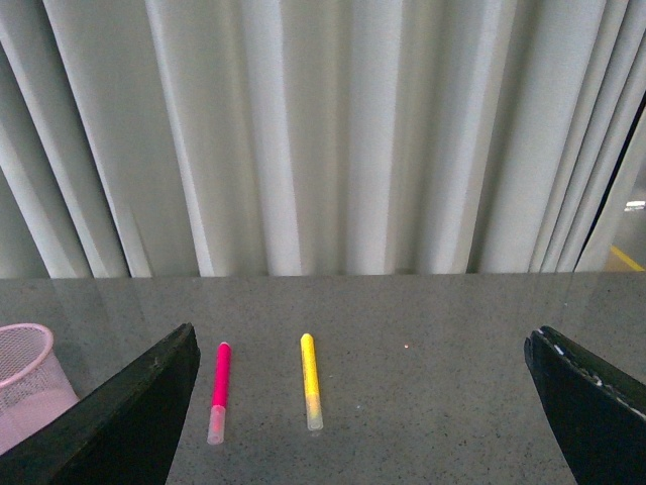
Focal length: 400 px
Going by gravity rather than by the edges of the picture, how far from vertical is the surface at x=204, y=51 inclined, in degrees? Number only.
3
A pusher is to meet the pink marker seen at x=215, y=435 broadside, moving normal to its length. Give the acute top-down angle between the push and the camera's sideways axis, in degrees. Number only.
6
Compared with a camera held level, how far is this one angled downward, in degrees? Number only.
27
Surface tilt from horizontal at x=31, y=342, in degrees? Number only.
64
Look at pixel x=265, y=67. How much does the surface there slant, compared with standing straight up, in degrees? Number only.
3
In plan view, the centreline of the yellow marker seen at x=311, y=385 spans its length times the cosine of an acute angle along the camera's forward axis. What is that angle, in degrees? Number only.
5
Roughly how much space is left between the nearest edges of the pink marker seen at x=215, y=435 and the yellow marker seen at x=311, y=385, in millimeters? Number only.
83
